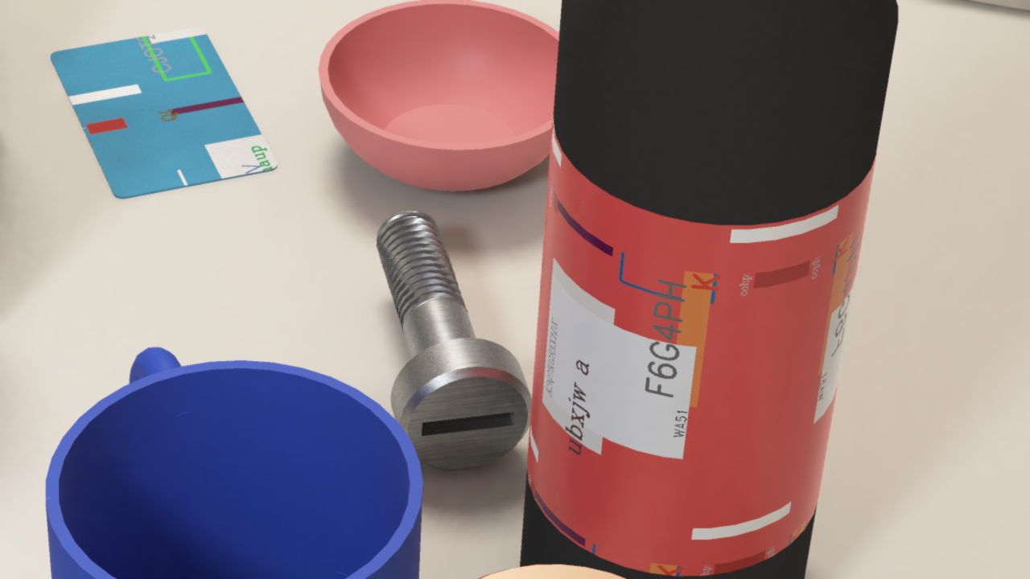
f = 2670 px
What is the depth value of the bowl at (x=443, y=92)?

Around 88.2 centimetres

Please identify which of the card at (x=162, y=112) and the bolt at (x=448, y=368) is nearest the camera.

The bolt

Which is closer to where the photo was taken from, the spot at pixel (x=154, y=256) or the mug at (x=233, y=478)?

The mug at (x=233, y=478)

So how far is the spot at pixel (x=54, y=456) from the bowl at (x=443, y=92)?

Around 29.4 centimetres

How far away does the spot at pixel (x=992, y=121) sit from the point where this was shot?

Around 89.7 centimetres

